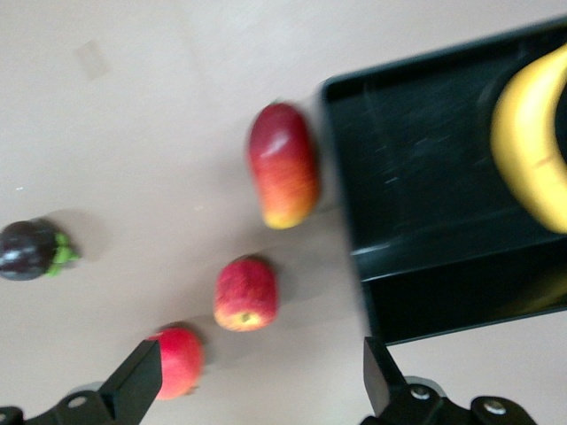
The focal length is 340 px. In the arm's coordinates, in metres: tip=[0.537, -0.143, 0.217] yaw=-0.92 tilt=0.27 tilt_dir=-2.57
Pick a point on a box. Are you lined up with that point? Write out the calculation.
Box: at (425, 187)
Spot straight below the gripper: (278, 217)
Error right in the image ≈ 0.155 m
Error up in the image ≈ 0.012 m
Image right, in the arm's axes = (cos(yaw), sin(yaw)) = (cos(-0.92), sin(-0.92)) = (0.606, -0.796)
Image up, in the arm's axes = (-sin(yaw), cos(yaw)) = (0.796, 0.606)
Move = error right × image right + error up × image up = 0.155 × (0.606, -0.796) + 0.012 × (0.796, 0.606) = (0.103, -0.116) m
Target = tip + move = (0.537, -0.143) + (0.103, -0.116) = (0.640, -0.259) m
Distance to move = √(0.103² + (-0.116)²) = 0.155 m
Lined up (within 0.02 m)? 0.155 ≥ 0.02, so no
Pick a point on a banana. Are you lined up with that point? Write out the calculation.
Banana: at (532, 150)
Spot straight below the gripper: (278, 217)
Error right in the image ≈ 0.238 m
Error up in the image ≈ 0.056 m
Image right, in the arm's axes = (cos(yaw), sin(yaw)) = (cos(-0.92), sin(-0.92)) = (0.606, -0.796)
Image up, in the arm's axes = (-sin(yaw), cos(yaw)) = (0.796, 0.606)
Move = error right × image right + error up × image up = 0.238 × (0.606, -0.796) + 0.056 × (0.796, 0.606) = (0.189, -0.156) m
Target = tip + move = (0.537, -0.143) + (0.189, -0.156) = (0.726, -0.299) m
Distance to move = √(0.189² + (-0.156)²) = 0.245 m
Lined up (within 0.02 m)? 0.245 ≥ 0.02, so no
